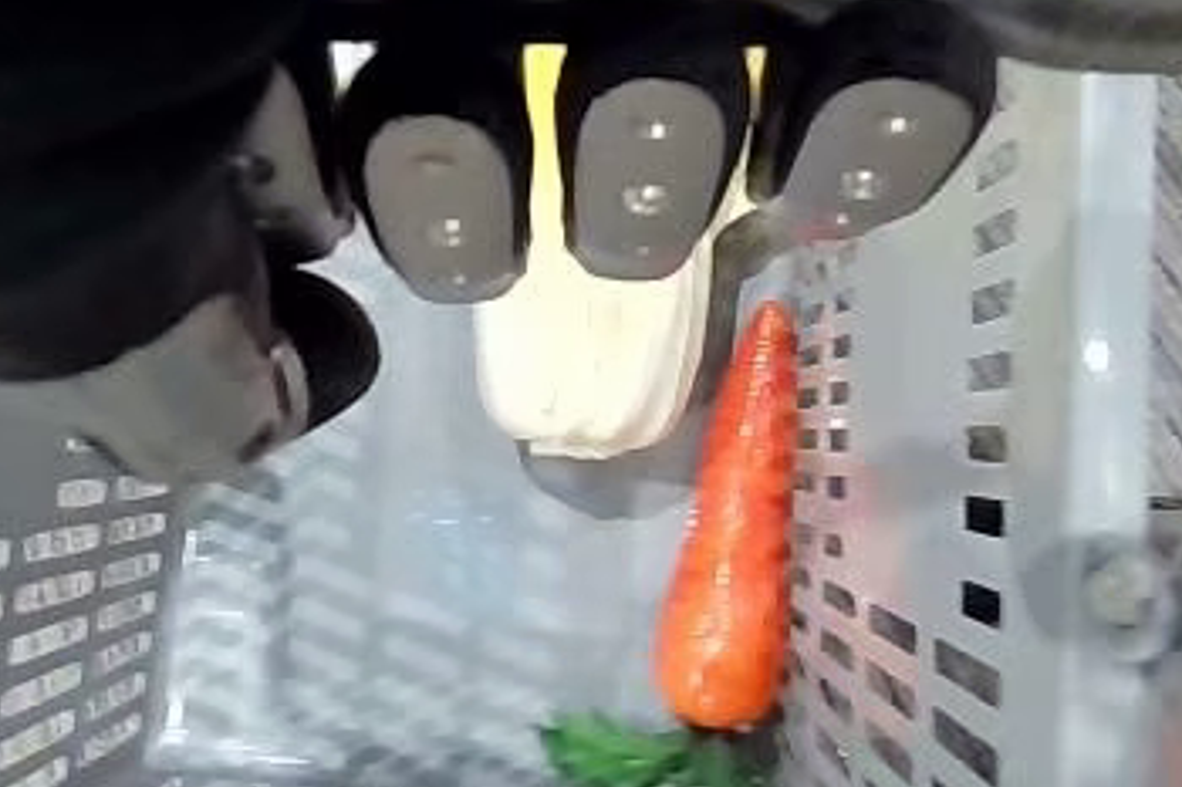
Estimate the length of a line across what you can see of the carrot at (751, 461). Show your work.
Physical size ≈ 14.4 cm
Endpoints: (707, 729), (778, 302)
Size in pixels = √((778 - 707)² + (729 - 302)²) = 433 px
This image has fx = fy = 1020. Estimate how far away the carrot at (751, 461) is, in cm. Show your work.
Depth = focal length × physical size / size in pixels = 1020 × 14.4 / 433 = 33.9 cm
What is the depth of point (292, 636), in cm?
34.6
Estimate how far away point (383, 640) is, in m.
0.343
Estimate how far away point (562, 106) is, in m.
0.086
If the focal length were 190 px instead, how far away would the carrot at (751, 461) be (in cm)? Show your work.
Depth = focal length × physical size / size in pixels = 190 × 14.4 / 433 = 6.3 cm
